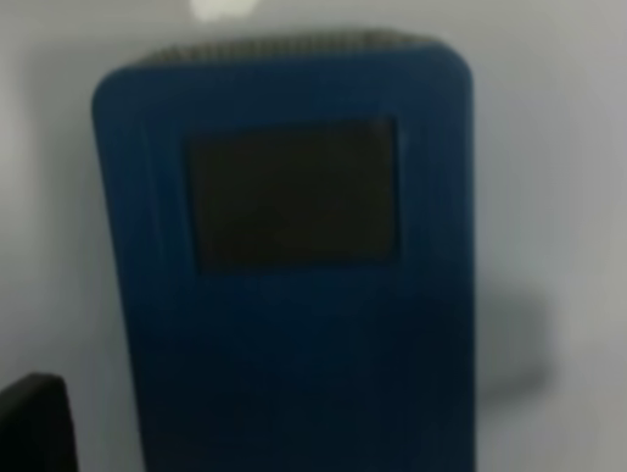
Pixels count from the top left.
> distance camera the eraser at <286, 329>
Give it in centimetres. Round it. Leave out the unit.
11
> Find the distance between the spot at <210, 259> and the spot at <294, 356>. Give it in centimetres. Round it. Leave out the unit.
2
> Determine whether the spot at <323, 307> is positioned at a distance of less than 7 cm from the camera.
No
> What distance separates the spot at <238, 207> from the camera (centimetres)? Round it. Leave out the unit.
11
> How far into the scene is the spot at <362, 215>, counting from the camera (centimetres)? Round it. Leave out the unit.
11
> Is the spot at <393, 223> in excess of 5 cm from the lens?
Yes
